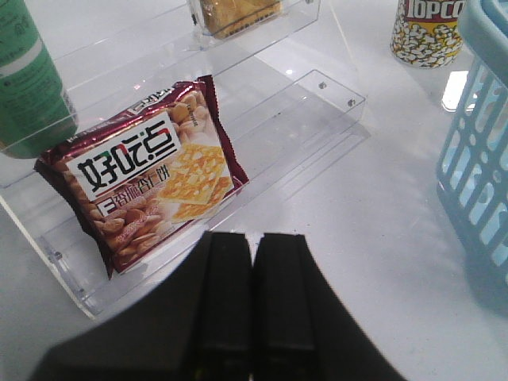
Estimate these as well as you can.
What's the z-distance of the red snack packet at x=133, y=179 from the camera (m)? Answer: 0.297m
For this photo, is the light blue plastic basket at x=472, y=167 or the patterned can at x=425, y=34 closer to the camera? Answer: the light blue plastic basket
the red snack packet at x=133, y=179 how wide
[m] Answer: 0.138m
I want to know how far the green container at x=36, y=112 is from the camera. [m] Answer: 0.275m
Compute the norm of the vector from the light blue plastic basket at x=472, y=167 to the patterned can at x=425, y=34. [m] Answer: 0.236m
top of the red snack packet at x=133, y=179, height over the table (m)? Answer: 0.128m
